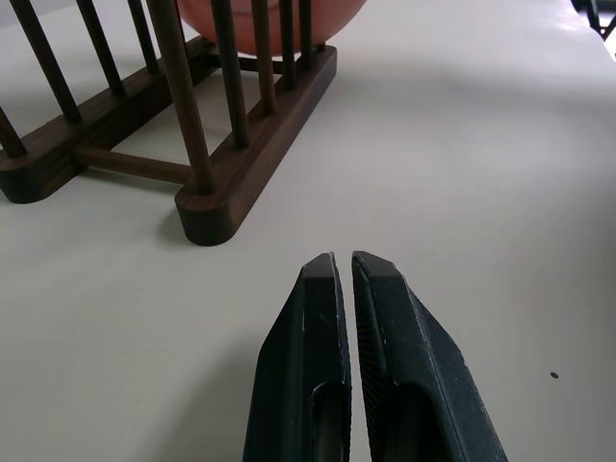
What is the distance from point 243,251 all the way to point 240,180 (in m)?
0.032

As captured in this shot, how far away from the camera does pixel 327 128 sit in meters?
0.238

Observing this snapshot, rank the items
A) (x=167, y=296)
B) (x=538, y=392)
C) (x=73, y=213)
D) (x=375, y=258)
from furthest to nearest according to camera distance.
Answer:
1. (x=73, y=213)
2. (x=167, y=296)
3. (x=538, y=392)
4. (x=375, y=258)

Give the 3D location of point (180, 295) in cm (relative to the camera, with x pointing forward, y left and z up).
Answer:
(14.3, 4.7, -2.3)

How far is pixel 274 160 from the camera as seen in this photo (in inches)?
7.92

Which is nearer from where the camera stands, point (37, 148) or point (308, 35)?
point (37, 148)

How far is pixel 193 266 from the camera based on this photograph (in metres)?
0.154

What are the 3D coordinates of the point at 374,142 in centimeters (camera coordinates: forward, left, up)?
(22.6, -4.1, 5.4)

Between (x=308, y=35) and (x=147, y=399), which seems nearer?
(x=147, y=399)

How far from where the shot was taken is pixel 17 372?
4.66 inches

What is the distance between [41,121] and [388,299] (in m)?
0.270

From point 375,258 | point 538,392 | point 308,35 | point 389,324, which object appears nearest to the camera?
point 389,324

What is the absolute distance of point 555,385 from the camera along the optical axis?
11.7 cm

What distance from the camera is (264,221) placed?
0.174 m

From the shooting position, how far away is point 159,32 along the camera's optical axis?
121mm

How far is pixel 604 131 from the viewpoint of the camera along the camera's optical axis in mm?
239

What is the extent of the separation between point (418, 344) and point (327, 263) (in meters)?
0.031

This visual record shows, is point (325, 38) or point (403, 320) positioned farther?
point (325, 38)

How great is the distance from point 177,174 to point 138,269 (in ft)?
0.170

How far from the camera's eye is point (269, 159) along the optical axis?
7.69 inches

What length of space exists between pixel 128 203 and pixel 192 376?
4.00 inches

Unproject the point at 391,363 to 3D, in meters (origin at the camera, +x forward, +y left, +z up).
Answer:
(0.061, -0.014, -0.021)

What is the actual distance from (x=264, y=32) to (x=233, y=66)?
0.126ft
